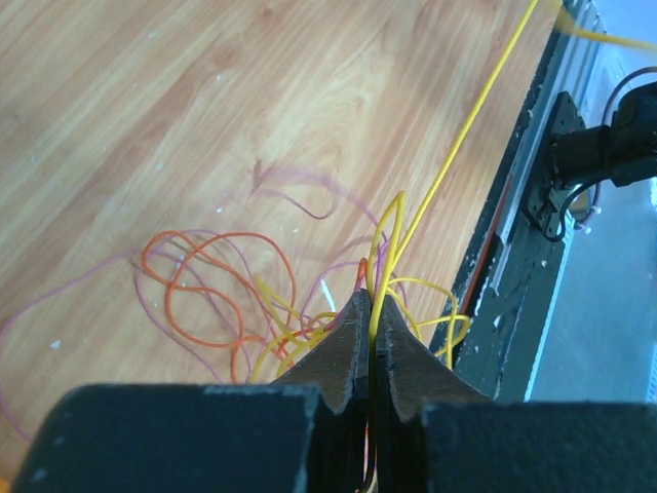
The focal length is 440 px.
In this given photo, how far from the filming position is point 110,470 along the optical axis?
1.26 inches

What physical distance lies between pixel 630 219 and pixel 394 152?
522 millimetres

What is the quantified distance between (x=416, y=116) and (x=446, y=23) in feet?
0.37

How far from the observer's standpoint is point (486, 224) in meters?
0.44

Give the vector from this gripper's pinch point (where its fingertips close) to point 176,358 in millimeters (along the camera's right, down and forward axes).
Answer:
(-99, 44, 108)

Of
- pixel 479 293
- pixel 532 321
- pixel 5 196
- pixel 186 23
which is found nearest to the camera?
pixel 5 196

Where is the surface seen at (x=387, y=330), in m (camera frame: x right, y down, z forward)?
(0.014, 0.020, 0.106)

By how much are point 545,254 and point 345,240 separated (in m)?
0.29

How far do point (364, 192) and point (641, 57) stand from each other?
0.63 metres

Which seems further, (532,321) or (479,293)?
(532,321)

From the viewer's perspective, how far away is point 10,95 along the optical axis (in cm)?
22.3

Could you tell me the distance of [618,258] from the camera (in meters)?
0.62

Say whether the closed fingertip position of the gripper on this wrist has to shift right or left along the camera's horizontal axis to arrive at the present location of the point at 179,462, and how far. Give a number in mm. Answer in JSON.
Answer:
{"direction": "left", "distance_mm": 25}

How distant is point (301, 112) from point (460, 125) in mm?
184

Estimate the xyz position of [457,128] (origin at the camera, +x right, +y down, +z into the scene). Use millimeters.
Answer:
(125, -114, 420)

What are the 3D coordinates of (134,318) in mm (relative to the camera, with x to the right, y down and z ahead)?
(-102, 38, 246)

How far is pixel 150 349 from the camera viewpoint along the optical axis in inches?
9.80

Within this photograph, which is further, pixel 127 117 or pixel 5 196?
pixel 127 117

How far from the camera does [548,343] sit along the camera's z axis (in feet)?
1.58

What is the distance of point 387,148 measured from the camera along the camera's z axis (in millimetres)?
362

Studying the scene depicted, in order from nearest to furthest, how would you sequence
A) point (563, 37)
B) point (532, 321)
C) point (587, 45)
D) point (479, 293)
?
point (479, 293)
point (532, 321)
point (563, 37)
point (587, 45)

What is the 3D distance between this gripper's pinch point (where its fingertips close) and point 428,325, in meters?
0.24

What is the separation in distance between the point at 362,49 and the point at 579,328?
0.43 meters

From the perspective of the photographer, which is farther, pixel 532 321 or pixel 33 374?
pixel 532 321

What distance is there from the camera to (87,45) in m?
0.24

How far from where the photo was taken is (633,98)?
42.5cm

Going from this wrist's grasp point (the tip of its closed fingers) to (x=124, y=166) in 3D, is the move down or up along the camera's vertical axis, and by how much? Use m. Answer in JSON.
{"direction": "up", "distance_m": 0.061}
